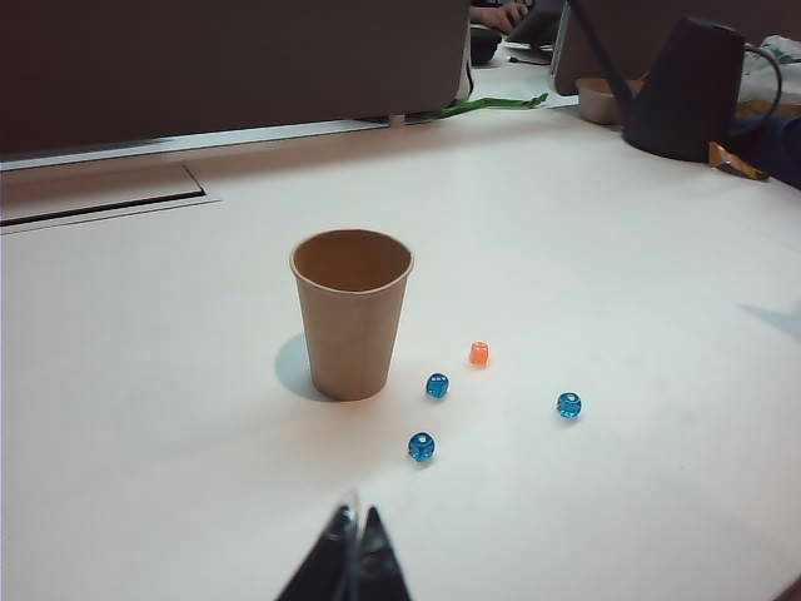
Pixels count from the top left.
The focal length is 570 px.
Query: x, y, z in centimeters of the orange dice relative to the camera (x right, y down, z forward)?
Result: (4.8, 3.7, 41.0)
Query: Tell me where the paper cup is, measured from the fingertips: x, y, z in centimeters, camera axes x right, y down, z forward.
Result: (-2.4, -3.3, 22.1)
